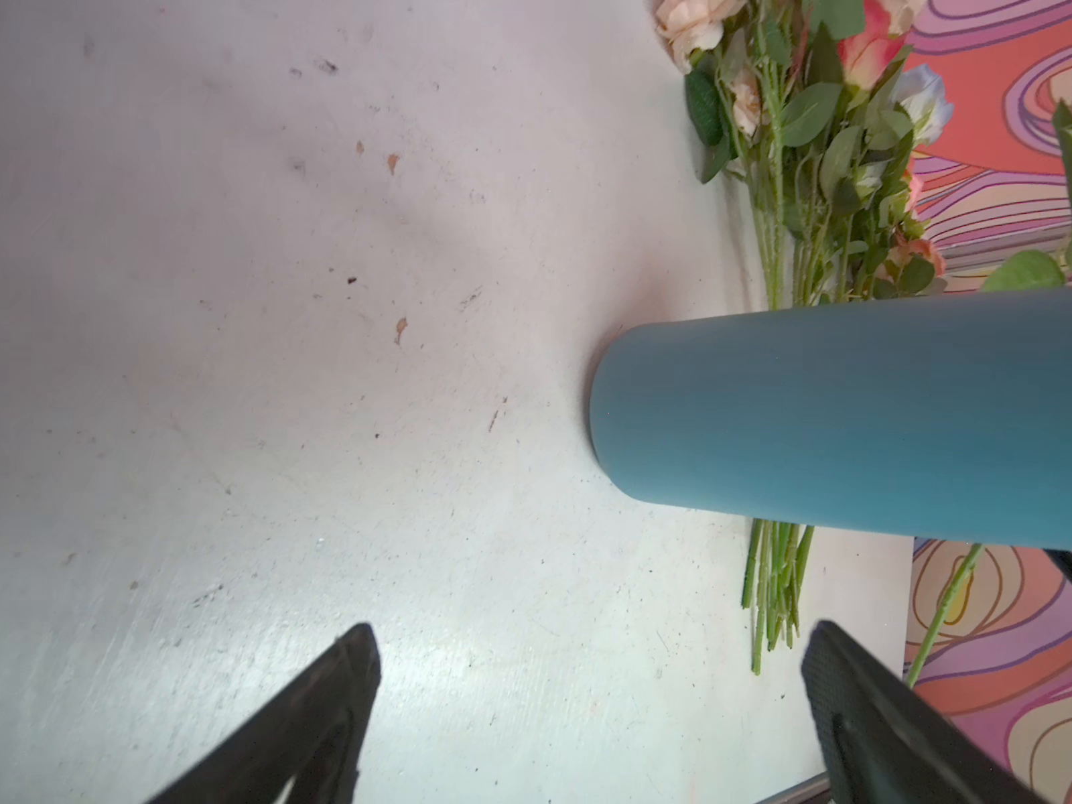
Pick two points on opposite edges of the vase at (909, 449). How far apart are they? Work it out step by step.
Actual size ~ 7.7 cm
Endpoints: (909, 299), (909, 534)
Apparent size = 534 - 299 = 235 px
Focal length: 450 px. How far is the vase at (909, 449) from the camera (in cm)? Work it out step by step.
Depth = focal length * actual size / apparent size = 450 * 7.7 / 235 = 14.7 cm
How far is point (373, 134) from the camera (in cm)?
18.0
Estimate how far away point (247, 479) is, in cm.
15.3
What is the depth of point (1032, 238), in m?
0.709
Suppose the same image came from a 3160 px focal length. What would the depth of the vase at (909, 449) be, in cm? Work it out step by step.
Depth = focal length * actual size / apparent size = 3160 * 7.7 / 235 = 103.5 cm
